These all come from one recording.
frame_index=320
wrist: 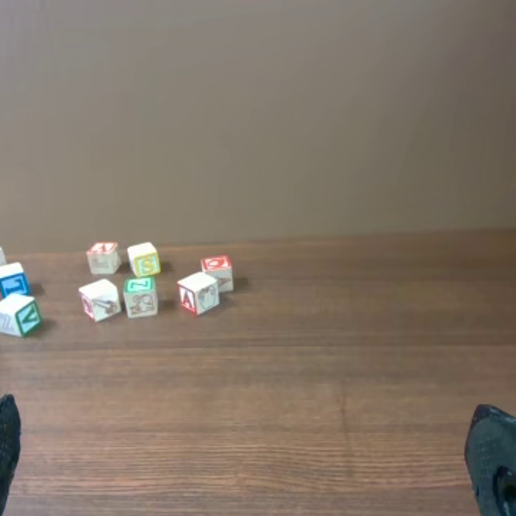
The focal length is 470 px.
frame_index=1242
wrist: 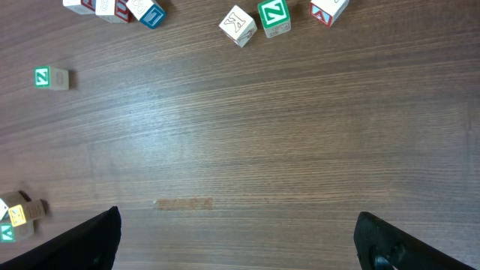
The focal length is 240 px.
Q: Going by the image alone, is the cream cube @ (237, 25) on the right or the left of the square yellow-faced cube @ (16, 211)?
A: Right.
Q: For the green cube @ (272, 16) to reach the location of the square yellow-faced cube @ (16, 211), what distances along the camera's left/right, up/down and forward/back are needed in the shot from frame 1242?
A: Left 37.4 cm, down 24.5 cm and forward 10.1 cm.
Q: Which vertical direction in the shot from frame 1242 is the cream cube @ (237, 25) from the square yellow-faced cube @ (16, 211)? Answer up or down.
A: Up.
